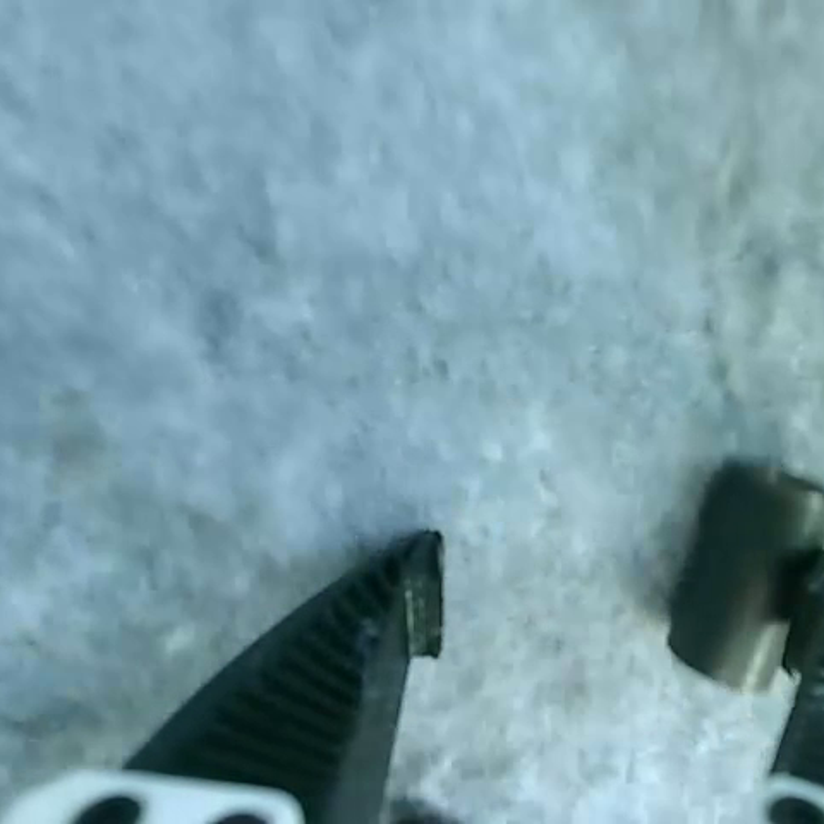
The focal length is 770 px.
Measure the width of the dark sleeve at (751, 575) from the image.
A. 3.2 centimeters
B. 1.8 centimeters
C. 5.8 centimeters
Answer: B
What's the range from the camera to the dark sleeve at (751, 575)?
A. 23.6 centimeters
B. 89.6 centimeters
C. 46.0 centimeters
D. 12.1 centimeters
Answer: D
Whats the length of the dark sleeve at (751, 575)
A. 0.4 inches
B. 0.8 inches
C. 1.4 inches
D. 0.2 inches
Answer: C
